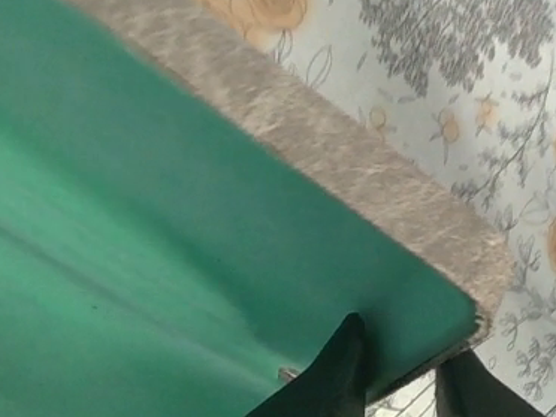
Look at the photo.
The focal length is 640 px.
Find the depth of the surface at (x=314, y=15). Around 25.4cm.
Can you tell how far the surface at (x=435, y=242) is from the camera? Around 9.7cm.
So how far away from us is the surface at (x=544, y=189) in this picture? Around 32.2cm.
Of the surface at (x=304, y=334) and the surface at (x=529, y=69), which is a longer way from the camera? The surface at (x=529, y=69).
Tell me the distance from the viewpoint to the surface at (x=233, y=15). Around 23.5cm.
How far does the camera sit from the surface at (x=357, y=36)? Around 26.5cm.
